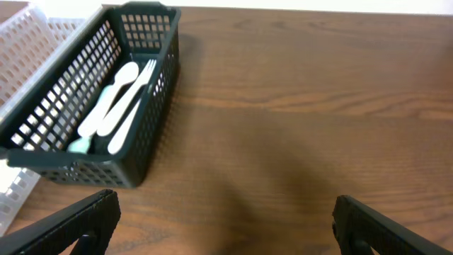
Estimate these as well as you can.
Input: tcp to the white handle @ (90, 124) along the approach axis, how far
Measure in millimetres. Return JSON.
Output: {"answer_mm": 210}
Input: Before grasping the white handle @ (90, 124), should you move the gripper right? Return JSON.
Output: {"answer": false}
